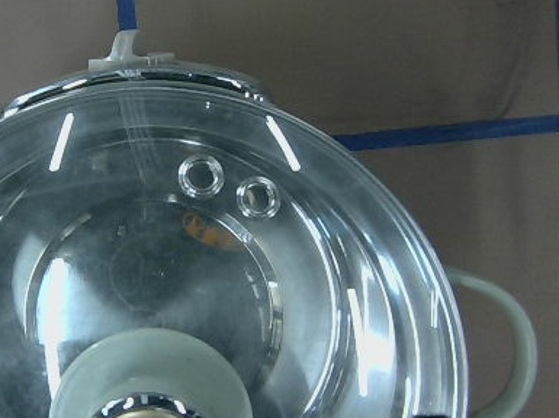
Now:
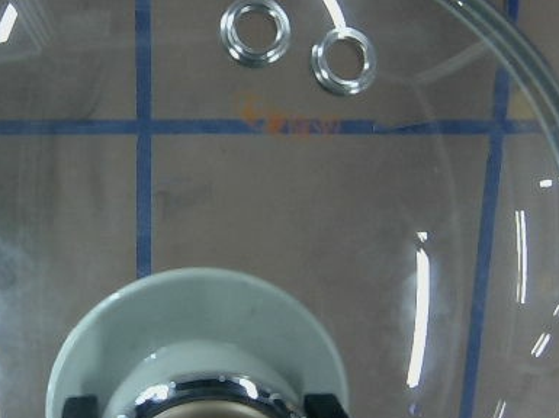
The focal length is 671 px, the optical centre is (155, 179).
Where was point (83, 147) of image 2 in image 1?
[504, 151]
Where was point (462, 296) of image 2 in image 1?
out of view
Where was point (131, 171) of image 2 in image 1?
[556, 177]
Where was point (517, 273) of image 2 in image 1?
out of view
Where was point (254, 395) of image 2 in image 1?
out of view
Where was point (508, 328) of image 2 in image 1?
out of view
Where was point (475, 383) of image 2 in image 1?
out of view
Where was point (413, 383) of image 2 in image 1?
out of view
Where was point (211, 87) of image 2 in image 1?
out of view
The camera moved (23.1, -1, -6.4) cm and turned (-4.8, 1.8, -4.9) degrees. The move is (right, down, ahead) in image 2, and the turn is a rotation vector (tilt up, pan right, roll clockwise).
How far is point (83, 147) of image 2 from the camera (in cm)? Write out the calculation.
In image 1: (504, 151)
Lens distortion: small
Without the rotation = (504, 151) rotated by (4.8, -1.8, 4.9) degrees = (483, 124)
Parallax in x = 483 - 83 = 400 px
Pixels from centre = 483 - 155 = 328 px
Depth = (focal length * move right - pixels from centre * move ahead) / parallax = (671 * 23.1 - 328 * (-6.4)) / 400 = (15500.1 - (-2099.2)) / 400 = 17599.3 / 400 = 44.0 cm
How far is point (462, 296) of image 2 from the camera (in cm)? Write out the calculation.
In image 1: out of view, so can't triangulate
Depth ~ 45.5 cm
